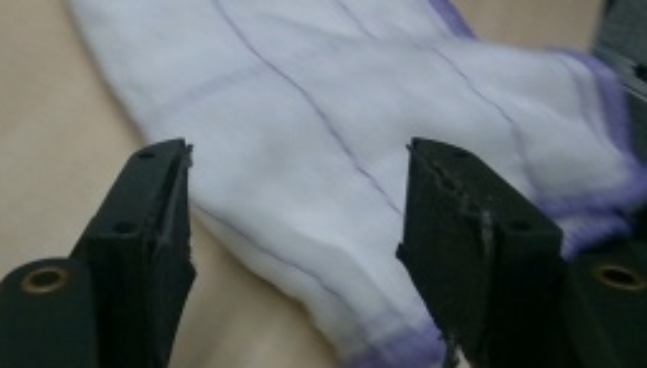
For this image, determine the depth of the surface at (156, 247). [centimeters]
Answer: 7
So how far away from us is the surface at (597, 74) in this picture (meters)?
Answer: 0.21
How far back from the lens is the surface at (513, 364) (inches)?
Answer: 3
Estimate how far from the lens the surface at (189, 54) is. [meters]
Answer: 0.17
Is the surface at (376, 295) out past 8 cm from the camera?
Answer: Yes
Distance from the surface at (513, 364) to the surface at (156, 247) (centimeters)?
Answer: 5
